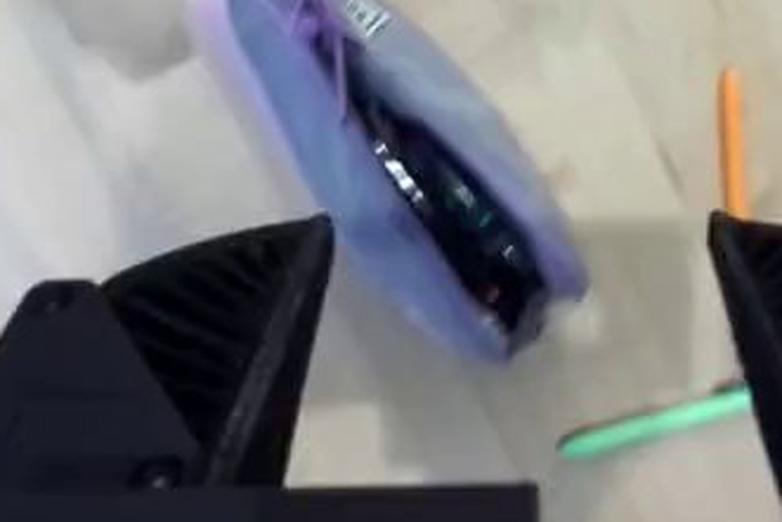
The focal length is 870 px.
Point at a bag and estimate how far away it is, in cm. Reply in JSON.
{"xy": [416, 171], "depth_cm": 34.5}
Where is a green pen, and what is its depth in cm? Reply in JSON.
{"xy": [596, 440], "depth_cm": 42.0}
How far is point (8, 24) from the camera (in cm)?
40.3
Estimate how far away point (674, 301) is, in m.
0.435
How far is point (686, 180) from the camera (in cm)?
43.8
